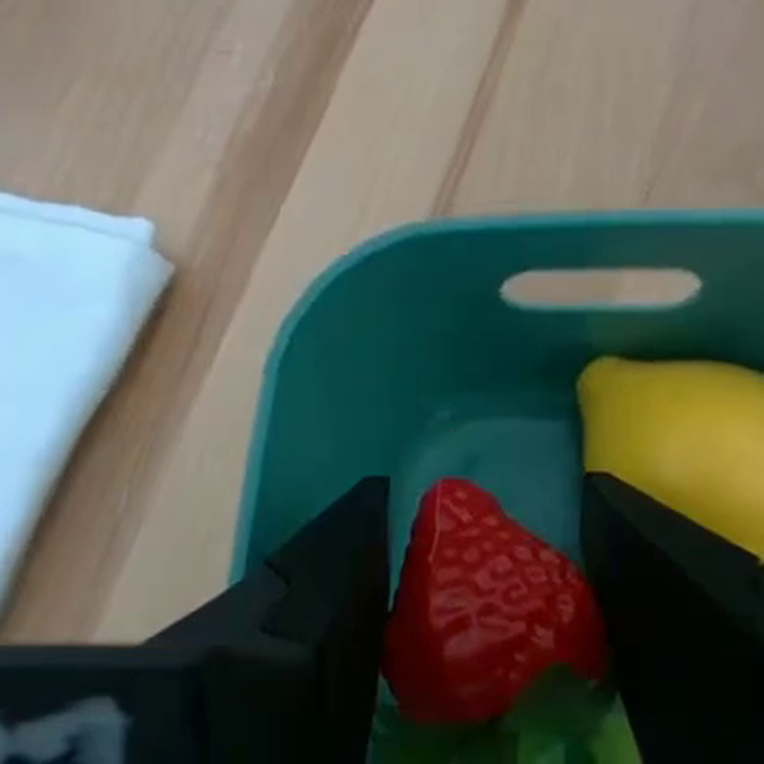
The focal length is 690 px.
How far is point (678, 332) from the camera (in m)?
0.13
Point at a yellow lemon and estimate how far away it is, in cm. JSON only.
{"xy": [705, 433], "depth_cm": 11.2}
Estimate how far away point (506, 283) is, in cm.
12.6
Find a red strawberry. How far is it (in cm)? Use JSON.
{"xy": [493, 618], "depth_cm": 8.5}
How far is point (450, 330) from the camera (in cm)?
13.3
